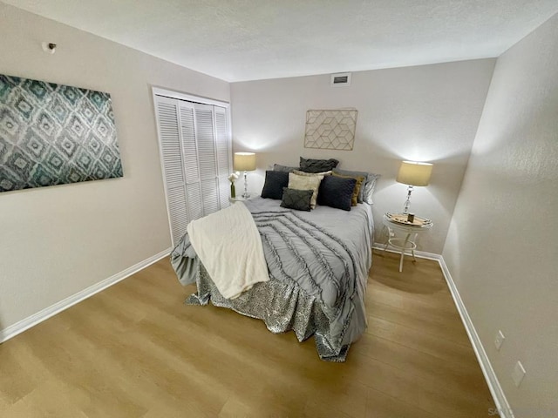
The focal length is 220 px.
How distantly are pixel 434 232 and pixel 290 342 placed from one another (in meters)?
2.44

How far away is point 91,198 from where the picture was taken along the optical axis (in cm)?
211

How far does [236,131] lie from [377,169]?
2.39 metres

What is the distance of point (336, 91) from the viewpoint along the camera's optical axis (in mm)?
3012

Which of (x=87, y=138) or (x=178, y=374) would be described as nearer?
(x=178, y=374)

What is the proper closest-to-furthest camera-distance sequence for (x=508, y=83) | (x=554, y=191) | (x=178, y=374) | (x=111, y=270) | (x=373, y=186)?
(x=554, y=191)
(x=178, y=374)
(x=508, y=83)
(x=111, y=270)
(x=373, y=186)

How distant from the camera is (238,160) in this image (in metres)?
3.43

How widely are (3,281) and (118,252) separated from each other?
81cm

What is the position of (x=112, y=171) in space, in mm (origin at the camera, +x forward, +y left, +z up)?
(2213, 1680, 375)

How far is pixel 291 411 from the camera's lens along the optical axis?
1.27 metres

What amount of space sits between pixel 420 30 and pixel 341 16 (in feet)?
2.28

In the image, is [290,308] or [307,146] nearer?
[290,308]

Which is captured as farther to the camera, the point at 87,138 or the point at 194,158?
the point at 194,158

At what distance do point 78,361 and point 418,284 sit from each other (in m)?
3.11

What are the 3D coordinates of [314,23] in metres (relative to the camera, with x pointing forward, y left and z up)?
(1.68, -0.27, 1.43)

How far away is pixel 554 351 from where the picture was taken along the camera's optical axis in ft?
3.28

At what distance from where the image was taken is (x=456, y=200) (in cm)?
271

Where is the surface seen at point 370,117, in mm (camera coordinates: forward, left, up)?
(2916, -1214, 1214)

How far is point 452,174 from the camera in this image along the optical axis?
8.75 feet

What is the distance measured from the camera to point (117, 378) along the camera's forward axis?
4.71 ft

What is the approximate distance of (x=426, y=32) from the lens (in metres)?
1.77

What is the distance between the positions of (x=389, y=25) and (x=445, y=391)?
2596mm

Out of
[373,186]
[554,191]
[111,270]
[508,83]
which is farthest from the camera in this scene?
[373,186]
